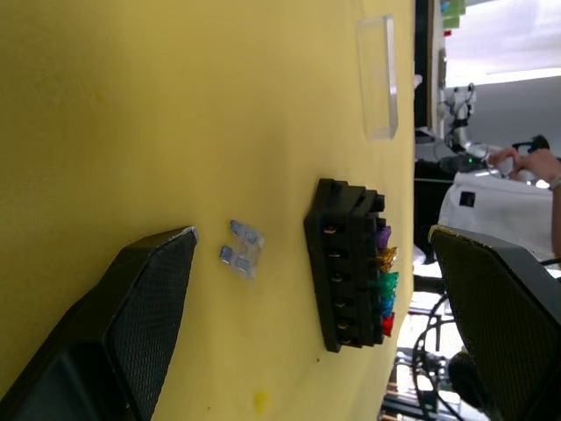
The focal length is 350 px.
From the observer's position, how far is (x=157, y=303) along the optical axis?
0.07m

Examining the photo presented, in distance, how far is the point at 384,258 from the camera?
0.20m

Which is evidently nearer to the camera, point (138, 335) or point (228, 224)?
point (138, 335)

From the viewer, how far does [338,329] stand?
0.690ft

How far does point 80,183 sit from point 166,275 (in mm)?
26

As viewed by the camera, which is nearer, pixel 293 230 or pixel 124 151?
pixel 124 151

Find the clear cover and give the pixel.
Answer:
[379, 78]

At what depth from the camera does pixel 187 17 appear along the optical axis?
0.315ft

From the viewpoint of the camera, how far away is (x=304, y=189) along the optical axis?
0.580 feet

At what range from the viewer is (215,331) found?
0.11 metres

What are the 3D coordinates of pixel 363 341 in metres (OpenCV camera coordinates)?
(0.050, 0.081, 0.211)

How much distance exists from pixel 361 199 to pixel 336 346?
0.10m

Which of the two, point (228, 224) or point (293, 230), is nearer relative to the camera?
point (228, 224)

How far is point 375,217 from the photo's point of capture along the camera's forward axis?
18.4 centimetres

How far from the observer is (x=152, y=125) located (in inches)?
3.42

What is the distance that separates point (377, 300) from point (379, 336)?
2.7 centimetres

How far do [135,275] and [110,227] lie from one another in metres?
0.02

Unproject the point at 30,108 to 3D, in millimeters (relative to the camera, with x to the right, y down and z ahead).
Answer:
(-46, -19, 63)
